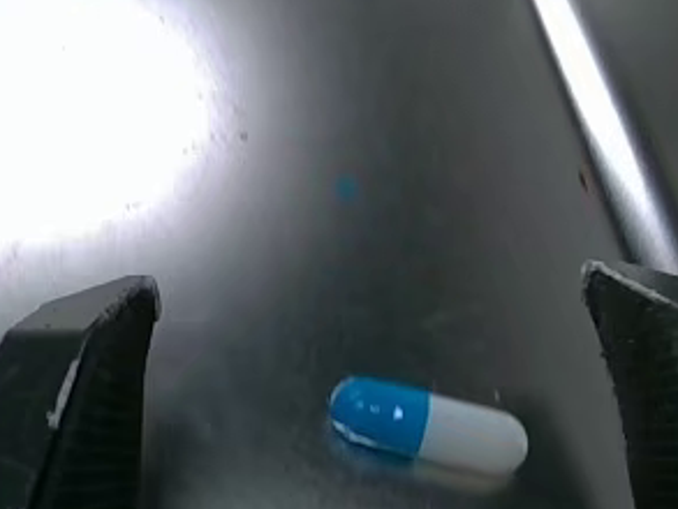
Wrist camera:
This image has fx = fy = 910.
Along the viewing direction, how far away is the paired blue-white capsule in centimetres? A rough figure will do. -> 10
